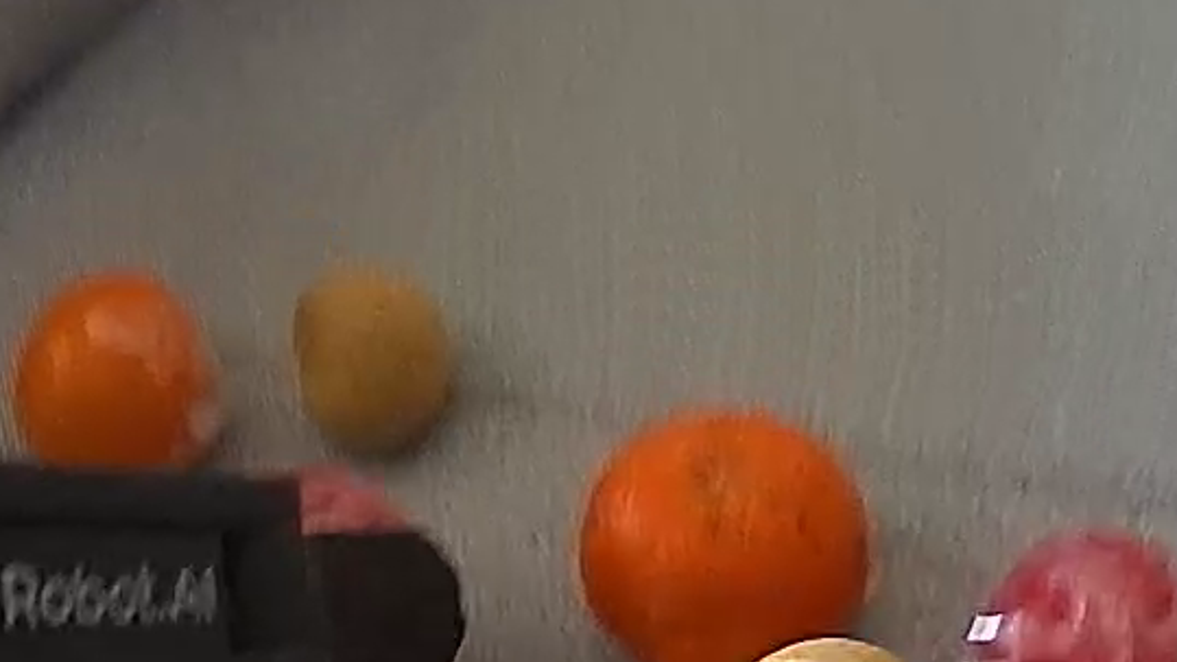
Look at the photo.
Operator: To guard the small brown fruit located at x=372, y=344 against a sideways collision with the orange fruit located at x=723, y=551, on which side of the small brown fruit located at x=372, y=344 should a bumper go, right or left?
Robot: right
Operator: With a horizontal ruler's zero at the left edge of the photo, which has the smaller reading, the small brown fruit located at x=372, y=344 or the orange fruit located at x=723, y=551?
Robot: the small brown fruit
